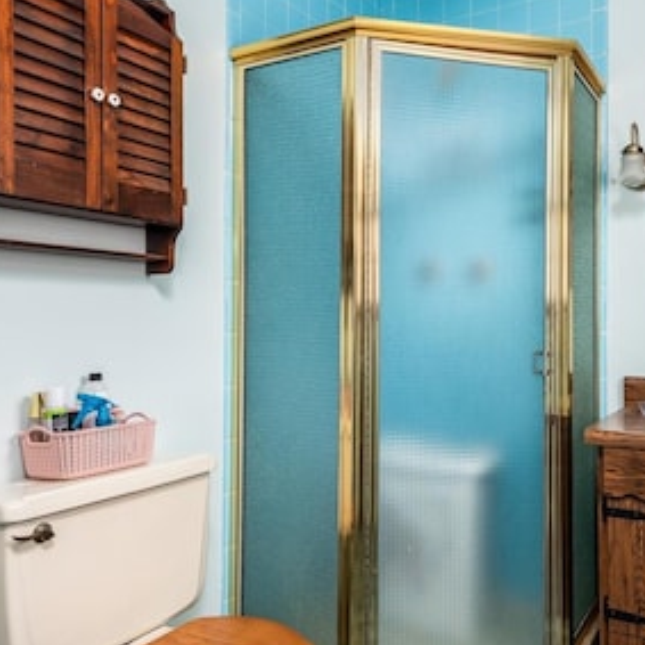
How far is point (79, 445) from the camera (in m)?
1.450
